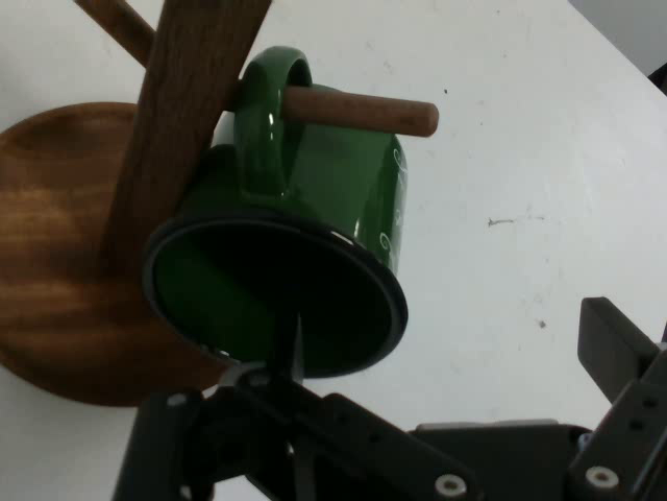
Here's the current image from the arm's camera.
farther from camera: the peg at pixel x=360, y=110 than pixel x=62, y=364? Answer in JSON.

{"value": false}

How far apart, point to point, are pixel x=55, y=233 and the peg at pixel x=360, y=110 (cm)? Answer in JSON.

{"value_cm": 16}

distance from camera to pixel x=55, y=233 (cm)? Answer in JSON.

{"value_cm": 27}

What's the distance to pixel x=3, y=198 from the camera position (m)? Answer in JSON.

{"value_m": 0.27}

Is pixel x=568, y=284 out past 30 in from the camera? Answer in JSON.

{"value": false}

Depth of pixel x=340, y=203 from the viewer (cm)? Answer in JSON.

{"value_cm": 19}

